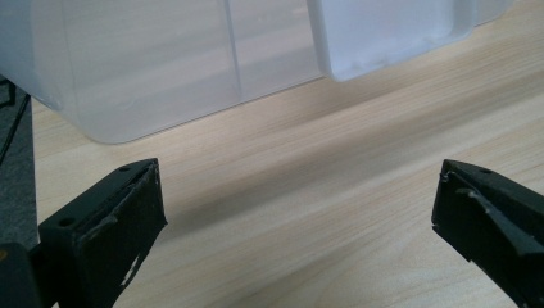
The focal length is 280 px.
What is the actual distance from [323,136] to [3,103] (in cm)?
119.9

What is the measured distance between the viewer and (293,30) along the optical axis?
19.0 cm

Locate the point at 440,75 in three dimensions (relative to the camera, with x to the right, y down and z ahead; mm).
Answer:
(107, -50, 176)

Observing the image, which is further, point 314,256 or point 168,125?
point 168,125

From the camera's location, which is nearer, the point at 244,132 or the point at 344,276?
the point at 344,276

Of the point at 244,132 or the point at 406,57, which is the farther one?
the point at 244,132

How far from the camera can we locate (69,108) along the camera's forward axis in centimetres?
13.4

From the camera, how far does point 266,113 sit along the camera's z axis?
0.16 meters

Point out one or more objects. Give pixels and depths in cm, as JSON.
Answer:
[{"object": "box wall", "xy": [148, 71], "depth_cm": 14.4}]

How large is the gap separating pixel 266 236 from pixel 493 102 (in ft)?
0.52

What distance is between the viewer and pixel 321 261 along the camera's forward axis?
5.17 inches

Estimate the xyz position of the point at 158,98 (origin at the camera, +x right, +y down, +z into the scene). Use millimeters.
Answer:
(-65, -32, 159)

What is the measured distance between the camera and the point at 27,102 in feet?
2.99

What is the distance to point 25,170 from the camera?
2.671 ft

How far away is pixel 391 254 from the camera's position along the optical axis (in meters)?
0.13

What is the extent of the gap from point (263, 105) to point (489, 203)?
0.12 metres

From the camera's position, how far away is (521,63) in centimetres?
18.0

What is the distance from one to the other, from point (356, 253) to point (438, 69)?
13.0 centimetres
